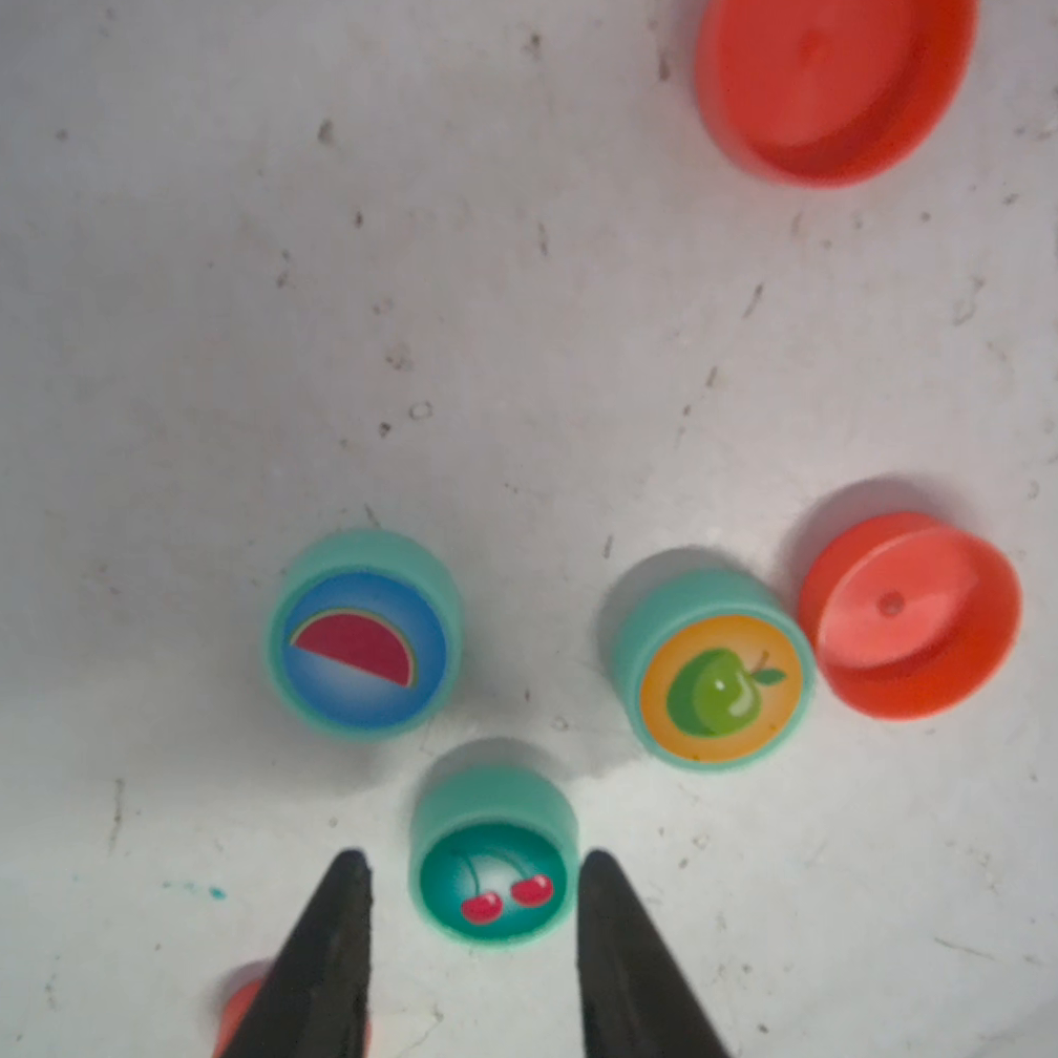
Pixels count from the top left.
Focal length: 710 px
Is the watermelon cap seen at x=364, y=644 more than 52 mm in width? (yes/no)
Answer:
no
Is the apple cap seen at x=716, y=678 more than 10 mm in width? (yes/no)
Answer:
yes
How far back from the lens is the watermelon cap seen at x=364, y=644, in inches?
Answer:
~3.6 in
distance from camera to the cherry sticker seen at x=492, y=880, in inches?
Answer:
~4.1 in
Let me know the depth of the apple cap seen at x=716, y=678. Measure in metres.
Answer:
~0.096 m
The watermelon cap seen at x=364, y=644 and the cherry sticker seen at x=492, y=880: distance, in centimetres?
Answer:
~4.1 cm
